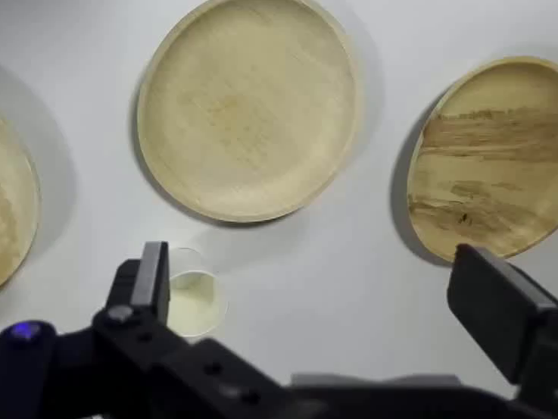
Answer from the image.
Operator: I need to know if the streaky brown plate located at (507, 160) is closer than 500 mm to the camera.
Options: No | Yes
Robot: No
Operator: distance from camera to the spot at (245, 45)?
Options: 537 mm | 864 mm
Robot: 537 mm
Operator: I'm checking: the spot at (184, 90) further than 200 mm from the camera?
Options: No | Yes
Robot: Yes
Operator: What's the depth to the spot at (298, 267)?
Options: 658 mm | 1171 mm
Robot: 658 mm
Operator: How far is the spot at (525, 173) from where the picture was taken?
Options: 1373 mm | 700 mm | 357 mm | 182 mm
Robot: 700 mm
